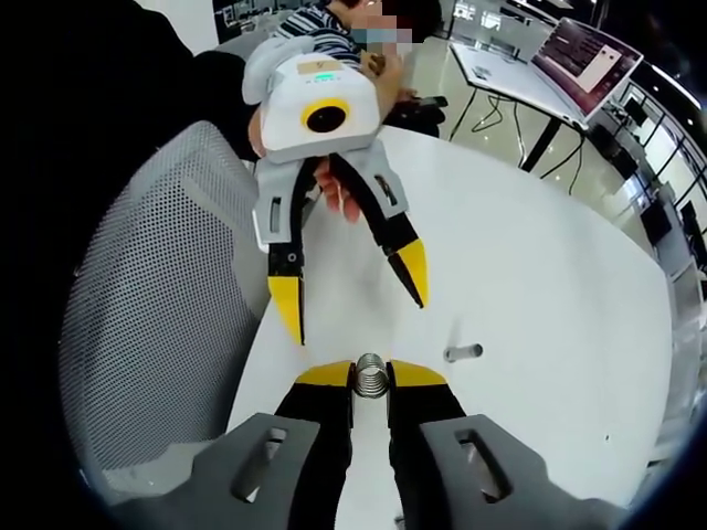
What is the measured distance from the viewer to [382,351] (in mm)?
217

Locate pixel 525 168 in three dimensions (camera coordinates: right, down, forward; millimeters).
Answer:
(526, -299, 580)

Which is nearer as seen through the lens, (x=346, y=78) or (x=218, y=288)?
(x=346, y=78)

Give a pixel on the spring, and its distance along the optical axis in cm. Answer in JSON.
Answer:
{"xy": [373, 375], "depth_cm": 10.3}

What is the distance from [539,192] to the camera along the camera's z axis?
333 millimetres

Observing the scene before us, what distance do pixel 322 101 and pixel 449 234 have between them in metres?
0.229

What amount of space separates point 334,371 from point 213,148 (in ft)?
0.648

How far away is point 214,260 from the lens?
0.199 metres

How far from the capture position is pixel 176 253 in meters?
0.160

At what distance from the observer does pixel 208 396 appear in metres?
0.190

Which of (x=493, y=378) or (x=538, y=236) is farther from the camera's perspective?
(x=538, y=236)

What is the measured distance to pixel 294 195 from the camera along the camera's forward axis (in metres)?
0.150

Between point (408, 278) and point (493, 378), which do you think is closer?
point (408, 278)

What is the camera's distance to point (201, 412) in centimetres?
17.7

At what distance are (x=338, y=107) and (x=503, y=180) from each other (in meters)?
0.350

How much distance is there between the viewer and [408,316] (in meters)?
0.234

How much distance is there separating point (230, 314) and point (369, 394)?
196 millimetres

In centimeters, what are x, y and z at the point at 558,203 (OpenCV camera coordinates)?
(37.9, -11.0, 32.5)
